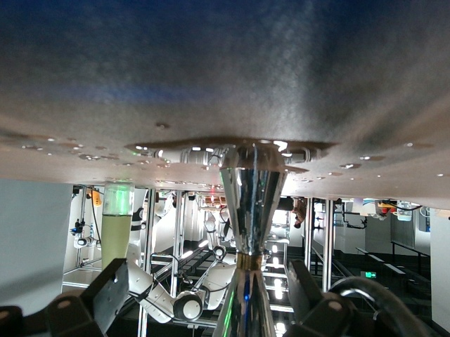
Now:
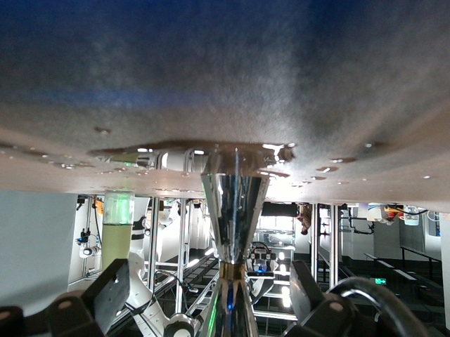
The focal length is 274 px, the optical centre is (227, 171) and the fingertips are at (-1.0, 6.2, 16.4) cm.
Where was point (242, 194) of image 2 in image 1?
[262, 188]
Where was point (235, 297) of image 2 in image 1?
[252, 288]
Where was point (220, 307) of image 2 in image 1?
[236, 298]
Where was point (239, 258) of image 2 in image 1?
[256, 249]
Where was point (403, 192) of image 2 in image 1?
[408, 188]
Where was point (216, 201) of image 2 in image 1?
[234, 193]
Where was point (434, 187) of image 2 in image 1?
[440, 184]
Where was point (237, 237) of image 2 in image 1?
[255, 229]
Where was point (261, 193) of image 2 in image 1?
[279, 187]
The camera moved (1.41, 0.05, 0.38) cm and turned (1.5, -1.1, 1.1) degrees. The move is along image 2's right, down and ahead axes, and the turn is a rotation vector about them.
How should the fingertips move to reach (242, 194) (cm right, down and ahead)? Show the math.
In image 1: (262, 188)
Lens distortion: small
Without the rotation = (262, 188) rotated by (-1.5, 1.1, -1.1) degrees = (268, 195)
Disparity in x = 268 - 242 = 26 px
Pixels from centre = 268 - 227 = 41 px
Depth = (focal length · move right - pixels from centre · move ahead) / disparity = (274 · 1.41 - 41 · 0.38) / 26 = (386.34 - 15.58) / 26 = 370.76 / 26 = 14.3 cm
Right of the camera = (x - centre x) · depth / focal length = (242 - 227) · 14.3 / 274 = 0.8 cm
Down from the camera = (y - centre y) · depth / focal length = (194 - 171) · 14.3 / 274 = 1.2 cm
From the fingertips = (right, down, depth) - fingertips = (0.8, 1.2, 14.3) - (-1.0, 6.2, 16.4) = (1.8, -5.0, -2.1) cm
Is that point where the fingertips would close? no
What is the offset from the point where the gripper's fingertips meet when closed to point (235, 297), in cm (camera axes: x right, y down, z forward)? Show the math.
In image 1: (252, 288)
Lens distortion: small
Without the rotation = (252, 288) rotated by (-1.5, 1.1, -1.1) degrees = (260, 296)
Disparity in x = 260 - 235 = 25 px
Pixels from centre = 260 - 227 = 33 px
Depth = (focal length · move right - pixels from centre · move ahead) / disparity = (274 · 1.41 - 33 · 0.38) / 25 = (386.34 - 12.54) / 25 = 373.8 / 25 = 15.0 cm
Right of the camera = (x - centre x) · depth / focal length = (235 - 227) · 15.0 / 274 = 0.4 cm
Down from the camera = (y - centre y) · depth / focal length = (297 - 171) · 15.0 / 274 = 6.9 cm
From the fingertips = (right, down, depth) - fingertips = (0.4, 6.9, 15.0) - (-1.0, 6.2, 16.4) = (1.4, 0.7, -1.4) cm
Is that point where the fingertips would close? yes
